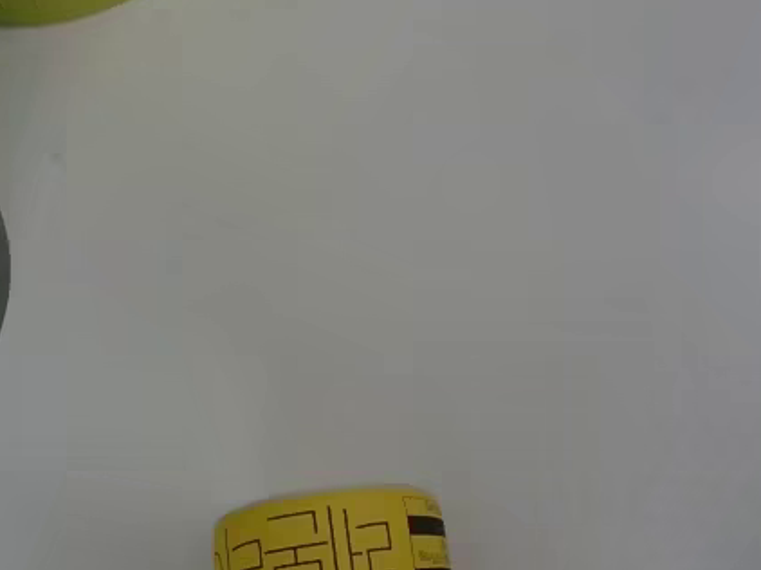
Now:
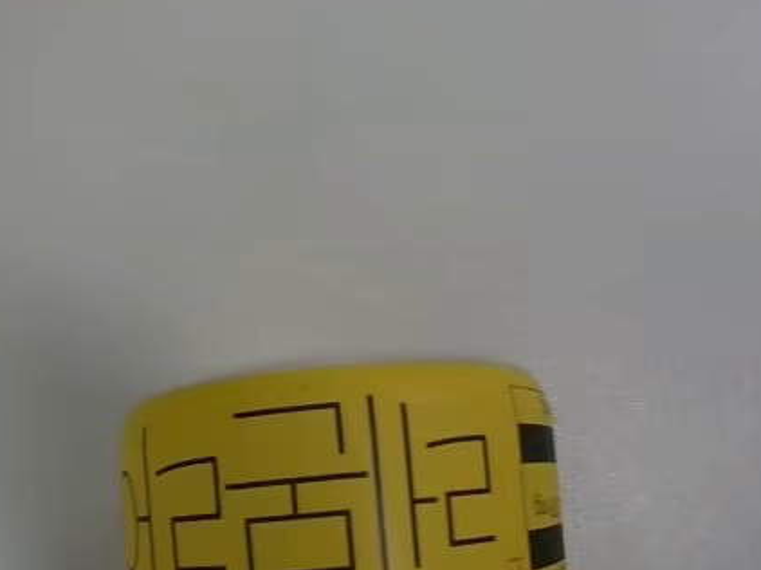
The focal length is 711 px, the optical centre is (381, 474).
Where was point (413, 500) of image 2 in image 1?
[351, 554]
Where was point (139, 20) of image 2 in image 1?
[215, 302]
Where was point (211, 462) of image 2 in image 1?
[257, 542]
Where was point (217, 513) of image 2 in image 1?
[260, 565]
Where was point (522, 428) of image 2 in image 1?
[410, 517]
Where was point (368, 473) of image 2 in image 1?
[328, 542]
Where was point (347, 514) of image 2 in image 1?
[319, 562]
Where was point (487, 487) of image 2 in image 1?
[389, 547]
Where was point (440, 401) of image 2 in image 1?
[363, 506]
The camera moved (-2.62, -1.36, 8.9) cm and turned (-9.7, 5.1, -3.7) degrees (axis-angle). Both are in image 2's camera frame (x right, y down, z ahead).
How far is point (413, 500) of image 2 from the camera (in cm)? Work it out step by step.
In image 1: (351, 554)
Lens distortion: small
With the camera's turn undone = (351, 554) rotated by (9.7, -5.1, 3.7) degrees = (286, 429)
Disparity in x = 286 - 413 = -127 px
Pixels from centre = 286 - 381 = -95 px
Depth = (focal length × move right - pixels from centre × move ahead) / disparity = (711 × (-2.62) - (-95) × 8.9) / (-127) = (-1862.82 - (-845.5)) / (-127) = -1017.32 / (-127) = 8.0 cm
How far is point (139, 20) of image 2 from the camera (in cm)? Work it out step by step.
In image 1: (215, 302)
Lens distortion: small
With the camera's turn undone = (215, 302) rotated by (9.7, -5.1, 3.7) degrees = (151, 148)
Disparity in y = 148 - 20 = 128 px
Pixels from centre = 148 - 474 = -326 px
Depth = (focal length × move down - pixels from centre × move ahead) / disparity = (711 × (-1.36) - (-326) × 8.9) / 128 = (-966.96 - (-2901.4)) / 128 = 1934.44 / 128 = 15.1 cm
